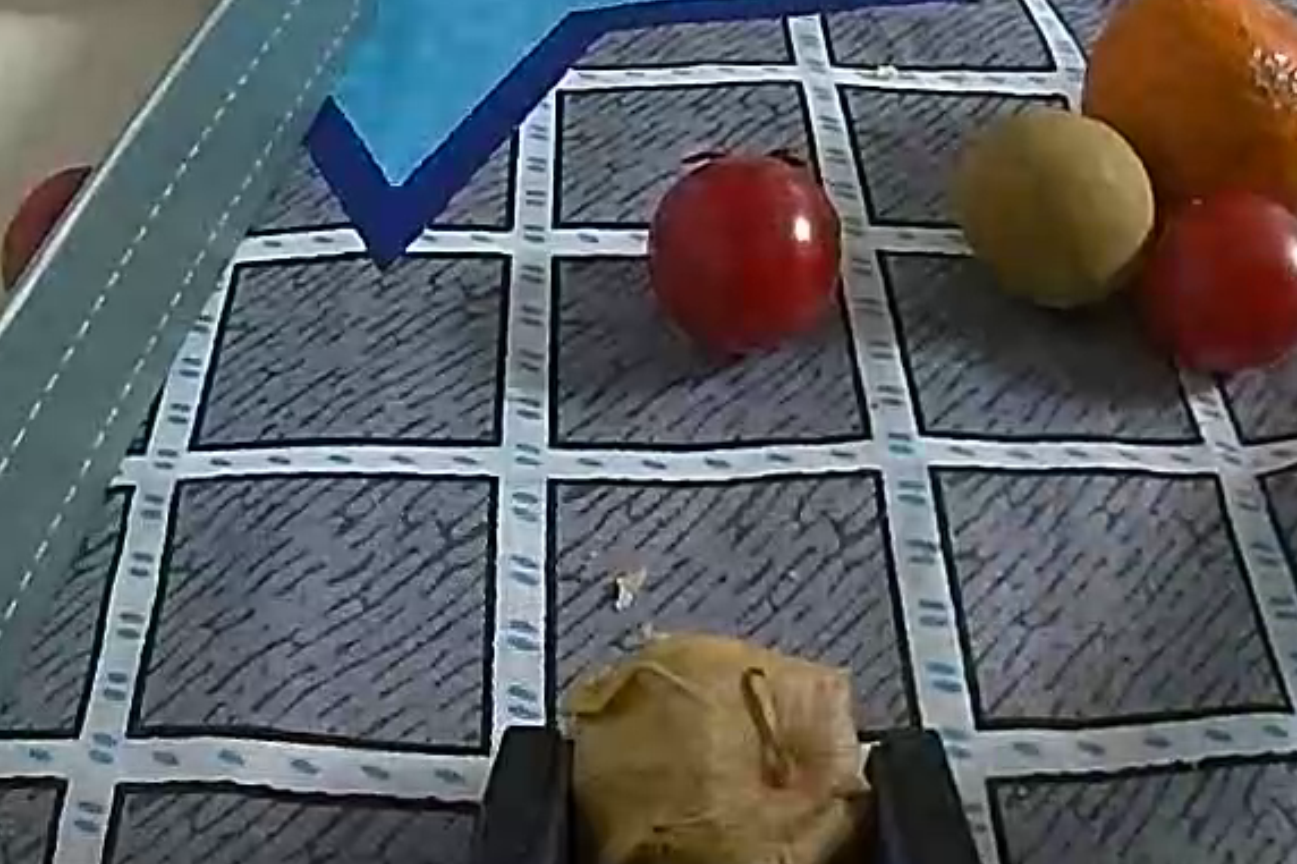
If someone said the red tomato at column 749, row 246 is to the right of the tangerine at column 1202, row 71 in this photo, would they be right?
no
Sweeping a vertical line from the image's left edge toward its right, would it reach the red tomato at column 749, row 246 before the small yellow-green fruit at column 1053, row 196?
yes
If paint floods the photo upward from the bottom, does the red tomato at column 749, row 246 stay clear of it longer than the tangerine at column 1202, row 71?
no
